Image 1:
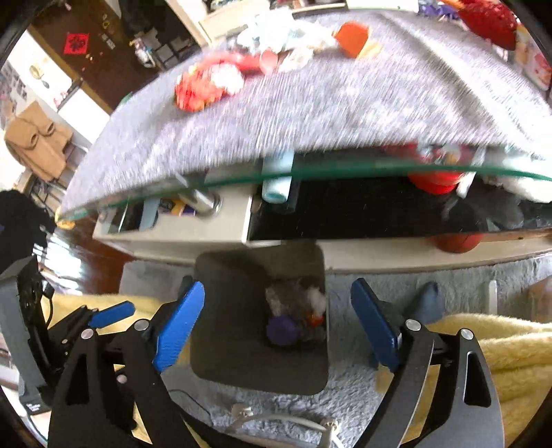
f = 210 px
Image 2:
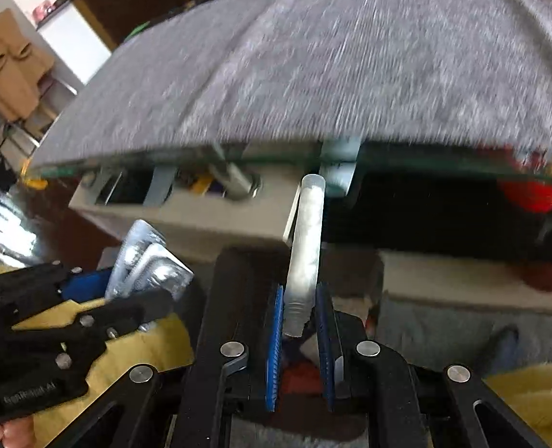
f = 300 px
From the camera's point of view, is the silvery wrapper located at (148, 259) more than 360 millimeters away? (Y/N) N.
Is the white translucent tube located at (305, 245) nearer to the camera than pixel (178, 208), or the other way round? That's the white translucent tube located at (305, 245).
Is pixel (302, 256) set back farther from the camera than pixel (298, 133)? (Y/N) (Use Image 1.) Y.
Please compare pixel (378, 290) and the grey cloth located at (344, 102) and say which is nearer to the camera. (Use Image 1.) Pretty sure it's the grey cloth located at (344, 102).
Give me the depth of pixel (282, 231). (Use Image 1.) It's about 301 millimeters away.
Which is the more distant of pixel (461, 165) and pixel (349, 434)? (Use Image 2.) That would be pixel (349, 434).
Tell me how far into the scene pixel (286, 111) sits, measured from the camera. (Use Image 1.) Roughly 139 millimeters.
